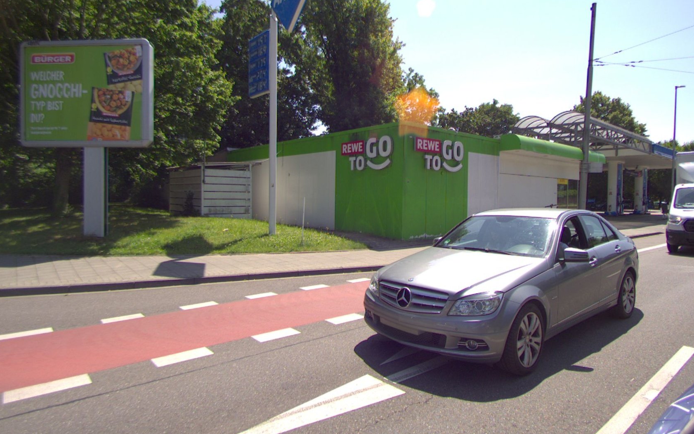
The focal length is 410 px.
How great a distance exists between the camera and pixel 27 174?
28.8 meters

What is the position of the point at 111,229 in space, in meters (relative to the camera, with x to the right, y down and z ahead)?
(-7.11, 0.36, 12.56)

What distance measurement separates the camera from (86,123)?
11.5 m

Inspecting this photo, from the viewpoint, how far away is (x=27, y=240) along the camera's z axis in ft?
36.3

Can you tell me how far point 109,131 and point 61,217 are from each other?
16.7 feet

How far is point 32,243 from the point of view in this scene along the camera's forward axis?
10831 millimetres

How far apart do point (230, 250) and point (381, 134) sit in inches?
251

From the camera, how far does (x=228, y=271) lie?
8.24m

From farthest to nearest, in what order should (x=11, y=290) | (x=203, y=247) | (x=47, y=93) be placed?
(x=47, y=93) > (x=203, y=247) > (x=11, y=290)

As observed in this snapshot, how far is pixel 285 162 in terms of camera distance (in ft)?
61.8

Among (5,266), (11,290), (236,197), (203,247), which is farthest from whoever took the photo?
(236,197)

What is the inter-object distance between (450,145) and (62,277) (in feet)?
39.1

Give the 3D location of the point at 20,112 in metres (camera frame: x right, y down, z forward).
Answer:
(-9.22, -2.85, 11.68)

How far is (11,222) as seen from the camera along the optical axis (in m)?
14.0

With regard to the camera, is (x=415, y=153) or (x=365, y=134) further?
(x=365, y=134)

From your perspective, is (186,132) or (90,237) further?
(186,132)

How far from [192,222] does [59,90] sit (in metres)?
5.08

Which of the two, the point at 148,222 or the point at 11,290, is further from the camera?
the point at 148,222

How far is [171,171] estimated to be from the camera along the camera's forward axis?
19.6m

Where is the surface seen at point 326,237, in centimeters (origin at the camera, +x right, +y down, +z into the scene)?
(-62, 61, 1271)

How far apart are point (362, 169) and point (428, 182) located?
2.42 metres

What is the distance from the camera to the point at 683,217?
1230 cm

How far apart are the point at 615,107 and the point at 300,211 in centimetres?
5738
